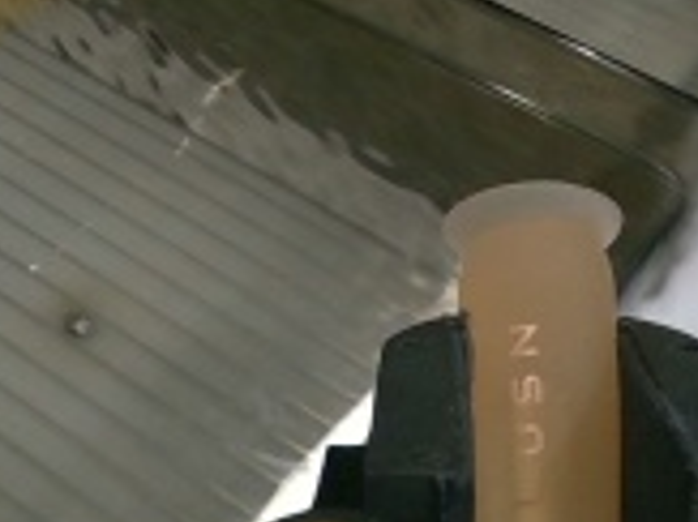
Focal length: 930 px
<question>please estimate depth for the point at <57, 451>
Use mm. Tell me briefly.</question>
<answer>Roughly 241 mm.</answer>
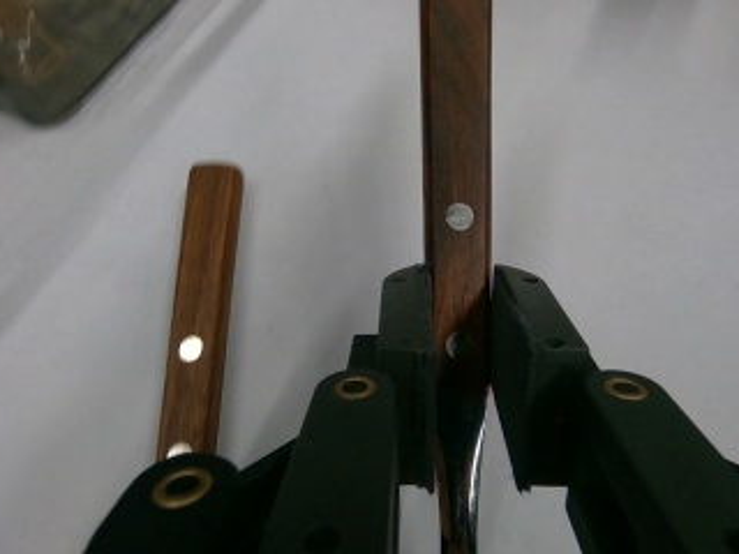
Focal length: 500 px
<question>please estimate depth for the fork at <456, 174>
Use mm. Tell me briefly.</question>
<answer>Roughly 92 mm.</answer>
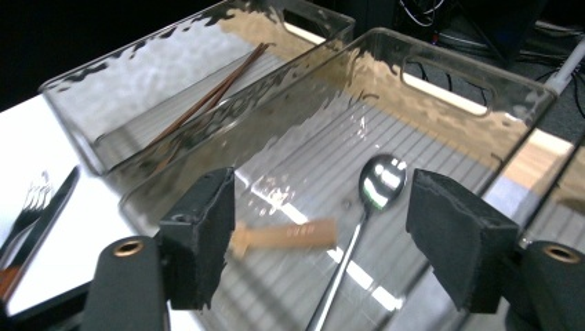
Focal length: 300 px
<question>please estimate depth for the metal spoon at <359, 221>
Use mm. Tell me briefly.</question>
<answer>Roughly 238 mm.</answer>
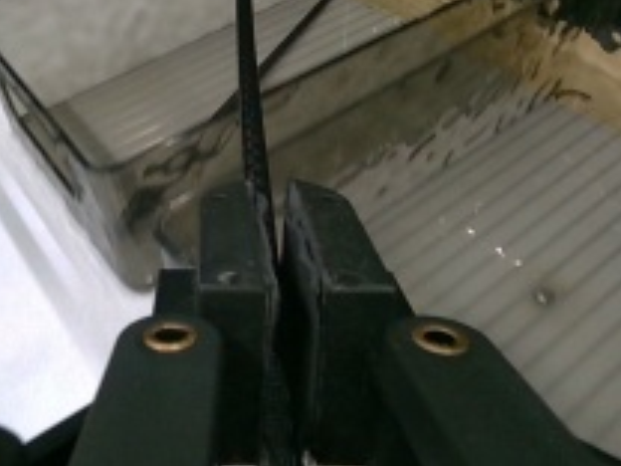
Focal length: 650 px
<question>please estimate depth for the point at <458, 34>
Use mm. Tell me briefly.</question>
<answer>Roughly 309 mm.</answer>
